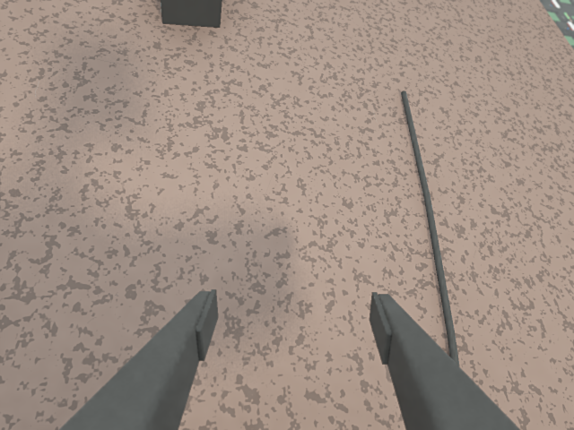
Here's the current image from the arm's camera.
> How far apart are the jaw tips and point (312,248)?
Options: 0.9 in | 1.5 in | 2.5 in
2.5 in
> How far ahead of your fingertips is point (239,244), counting only the way the gripper faces?
Options: 2.2 in | 1.0 in
2.2 in
> Still short of point (69,240) after the jaws advance 1 in straight ahead?
Options: No | Yes
Yes
> Does the end effector need a leftward or rightward shift to align with point (69,240)?
Options: left | right
left
> How big is the sideways gap from the hand to point (239,244), and which way?
Options: 1.0 in to the right | 1.0 in to the left
1.0 in to the left
